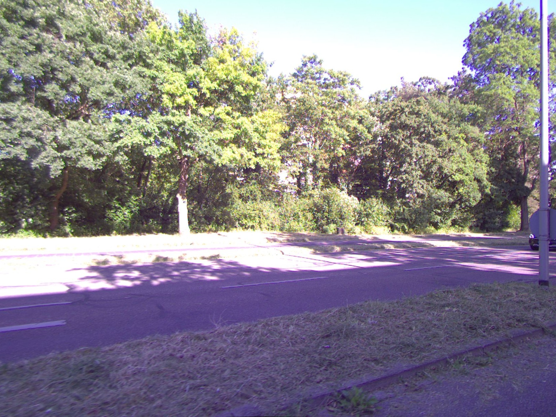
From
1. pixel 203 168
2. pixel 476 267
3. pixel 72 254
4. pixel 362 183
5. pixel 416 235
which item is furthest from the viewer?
pixel 362 183

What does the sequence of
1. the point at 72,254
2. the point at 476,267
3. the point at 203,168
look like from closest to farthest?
the point at 476,267, the point at 72,254, the point at 203,168

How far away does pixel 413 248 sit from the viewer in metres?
16.5

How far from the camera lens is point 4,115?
44.1 feet

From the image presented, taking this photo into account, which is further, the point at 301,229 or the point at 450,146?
the point at 450,146

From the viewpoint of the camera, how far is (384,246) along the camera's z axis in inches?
692

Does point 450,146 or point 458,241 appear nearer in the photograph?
point 458,241

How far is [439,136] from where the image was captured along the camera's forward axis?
2987 centimetres

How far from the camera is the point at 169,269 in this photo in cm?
949

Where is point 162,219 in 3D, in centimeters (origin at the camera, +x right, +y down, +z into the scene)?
(-897, 83, 2639)

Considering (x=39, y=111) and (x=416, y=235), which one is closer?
(x=39, y=111)

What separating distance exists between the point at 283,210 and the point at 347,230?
18.7 feet

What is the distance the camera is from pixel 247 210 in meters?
27.1

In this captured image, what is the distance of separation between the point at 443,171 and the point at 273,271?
31977mm

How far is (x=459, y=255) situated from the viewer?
544 inches

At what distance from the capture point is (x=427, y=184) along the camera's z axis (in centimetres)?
2959

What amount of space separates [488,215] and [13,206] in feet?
134

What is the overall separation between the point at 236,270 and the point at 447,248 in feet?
40.3

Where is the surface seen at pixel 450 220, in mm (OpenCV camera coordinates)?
(17224, 1121, 34830)

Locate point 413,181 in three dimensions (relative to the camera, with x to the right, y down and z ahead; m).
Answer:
(11.38, -2.22, 29.29)

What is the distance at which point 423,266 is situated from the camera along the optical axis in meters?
10.7

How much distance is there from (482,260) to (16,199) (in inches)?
869

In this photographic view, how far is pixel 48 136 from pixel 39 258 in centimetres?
584
